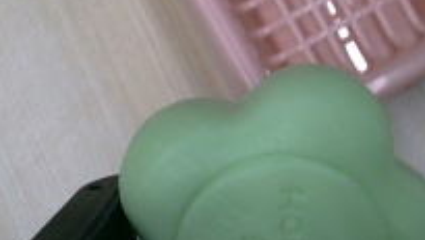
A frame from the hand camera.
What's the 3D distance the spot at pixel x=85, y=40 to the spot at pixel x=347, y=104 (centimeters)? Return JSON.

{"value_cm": 12}

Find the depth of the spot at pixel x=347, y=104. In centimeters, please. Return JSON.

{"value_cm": 7}

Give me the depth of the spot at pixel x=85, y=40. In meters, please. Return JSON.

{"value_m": 0.17}

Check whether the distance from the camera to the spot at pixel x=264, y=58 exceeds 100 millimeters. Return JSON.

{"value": true}

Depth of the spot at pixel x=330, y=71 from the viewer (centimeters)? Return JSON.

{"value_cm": 8}

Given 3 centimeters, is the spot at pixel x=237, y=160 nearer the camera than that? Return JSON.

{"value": false}

